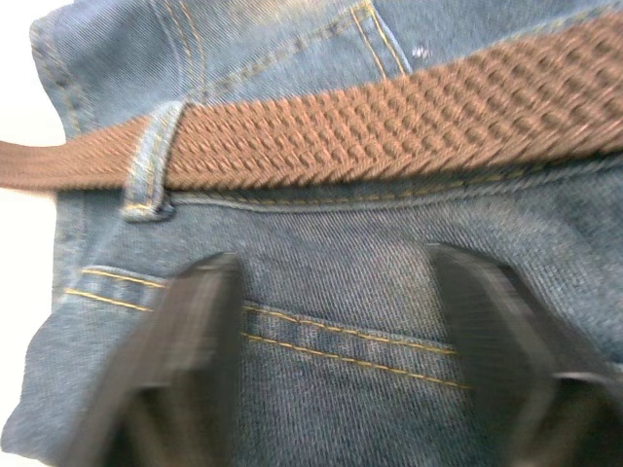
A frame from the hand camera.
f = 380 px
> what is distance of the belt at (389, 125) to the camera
105 millimetres.
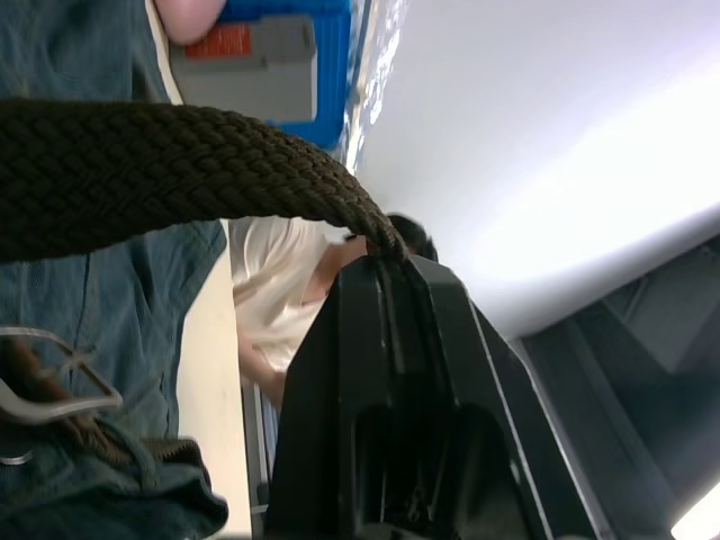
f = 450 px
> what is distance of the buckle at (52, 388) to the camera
148 millimetres.
